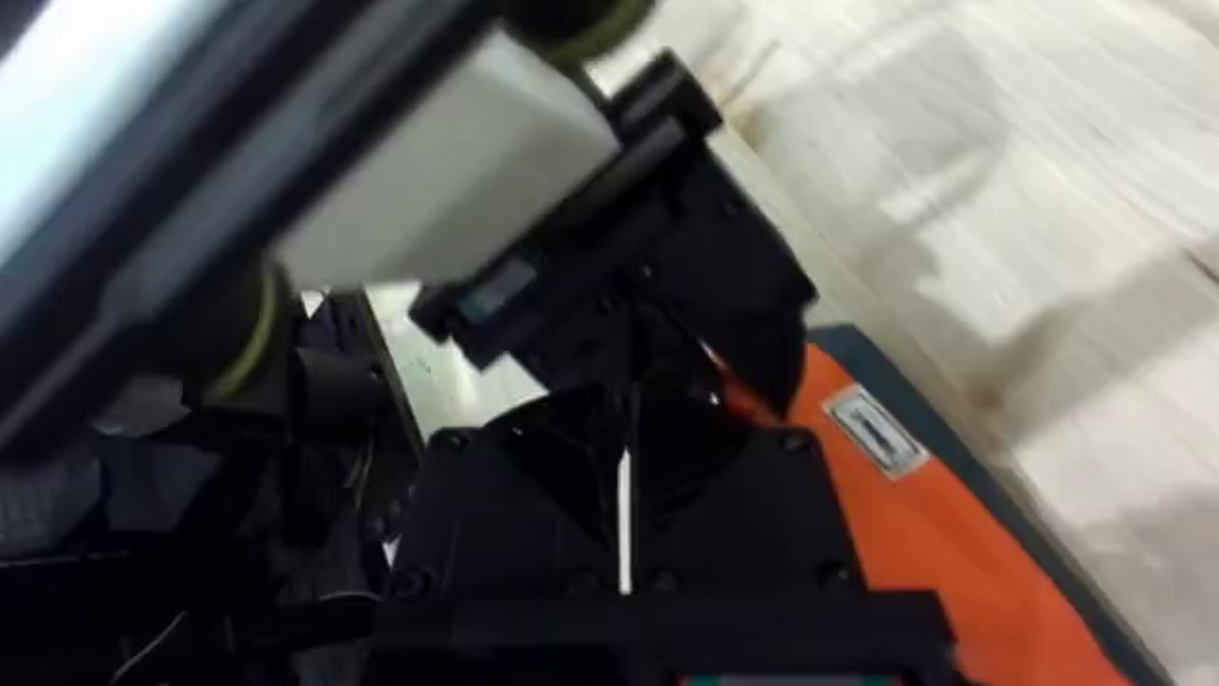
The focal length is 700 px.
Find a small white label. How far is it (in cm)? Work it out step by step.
Position in the image: (861, 416)
Edges: (838, 394), (913, 470)
Size in the image = sqrt((913 - 838)^2 + (470 - 394)^2) = 107 px
Actual size: about 3.8 cm
Distance from the camera = focal length * actual size / size in the image = 700 * 3.8 / 107 = 24.9 cm
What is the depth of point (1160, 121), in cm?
26.0
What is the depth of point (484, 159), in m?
0.13
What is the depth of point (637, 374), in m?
0.21
